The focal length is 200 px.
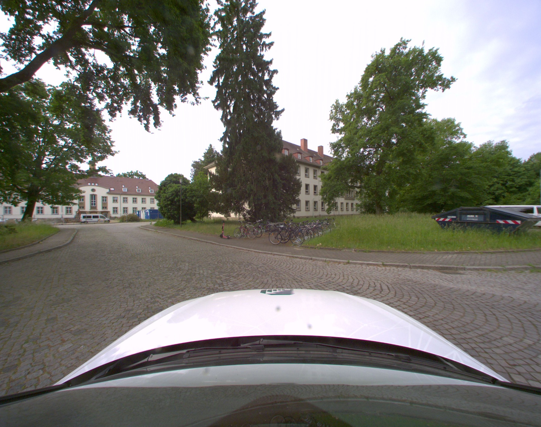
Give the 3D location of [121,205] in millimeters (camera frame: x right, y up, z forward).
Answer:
(-56436, 2616, 74655)

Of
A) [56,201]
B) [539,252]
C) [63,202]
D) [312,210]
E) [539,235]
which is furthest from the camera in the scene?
[312,210]

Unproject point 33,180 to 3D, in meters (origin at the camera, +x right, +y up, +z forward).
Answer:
(-24.93, 3.29, 20.95)

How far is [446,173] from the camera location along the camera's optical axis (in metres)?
33.2

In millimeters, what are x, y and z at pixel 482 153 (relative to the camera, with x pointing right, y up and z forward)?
(37748, 10630, 36756)

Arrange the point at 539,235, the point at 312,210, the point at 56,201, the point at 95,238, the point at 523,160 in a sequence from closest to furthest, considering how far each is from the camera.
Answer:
the point at 539,235 < the point at 95,238 < the point at 56,201 < the point at 312,210 < the point at 523,160

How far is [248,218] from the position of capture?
924 inches

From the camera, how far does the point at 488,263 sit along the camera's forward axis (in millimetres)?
6125

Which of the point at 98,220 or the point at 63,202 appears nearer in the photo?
the point at 63,202

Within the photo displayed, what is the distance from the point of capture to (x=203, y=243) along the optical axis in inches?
474

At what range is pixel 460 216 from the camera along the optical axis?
10.3 m

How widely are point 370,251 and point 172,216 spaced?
23.0 m

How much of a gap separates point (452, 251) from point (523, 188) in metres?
96.6

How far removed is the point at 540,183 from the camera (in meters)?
59.3

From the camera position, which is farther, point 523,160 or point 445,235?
point 523,160

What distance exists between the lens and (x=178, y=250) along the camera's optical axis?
914 cm

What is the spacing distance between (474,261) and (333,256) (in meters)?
4.27

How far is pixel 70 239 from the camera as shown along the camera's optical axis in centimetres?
1497

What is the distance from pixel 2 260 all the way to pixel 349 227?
14.0 meters

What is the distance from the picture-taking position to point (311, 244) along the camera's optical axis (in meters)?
9.48

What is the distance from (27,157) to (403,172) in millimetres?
31832

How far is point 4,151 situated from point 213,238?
40.8 feet
